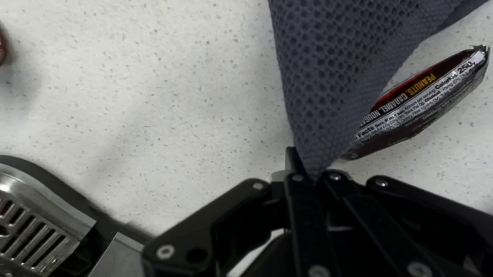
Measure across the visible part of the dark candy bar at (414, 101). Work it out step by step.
Physical size ≈ 3.6 cm
Endpoints: (401, 83), (430, 124)
Size in the image = sqrt((430 - 401)^2 + (124 - 83)^2) = 50 px
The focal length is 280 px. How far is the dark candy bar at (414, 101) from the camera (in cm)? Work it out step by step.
Depth = focal length * physical size / size in the image = 280 * 3.6 / 50 = 20.2 cm
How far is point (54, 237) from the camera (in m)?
0.280
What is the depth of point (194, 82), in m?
0.229
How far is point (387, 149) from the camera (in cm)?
25.1
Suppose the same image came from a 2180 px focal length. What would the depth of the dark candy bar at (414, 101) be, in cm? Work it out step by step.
Depth = focal length * physical size / size in the image = 2180 * 3.6 / 50 = 157.0 cm
